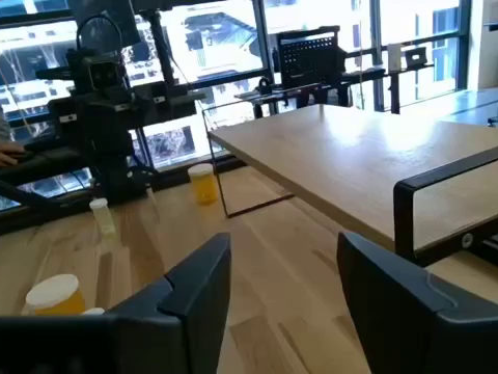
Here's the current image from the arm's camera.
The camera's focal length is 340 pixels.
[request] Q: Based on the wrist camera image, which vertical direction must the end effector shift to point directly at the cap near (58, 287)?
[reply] Down.
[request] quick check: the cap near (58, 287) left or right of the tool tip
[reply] Left.
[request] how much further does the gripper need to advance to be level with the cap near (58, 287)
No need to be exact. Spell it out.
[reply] One hundred seventy-eight millimetres.
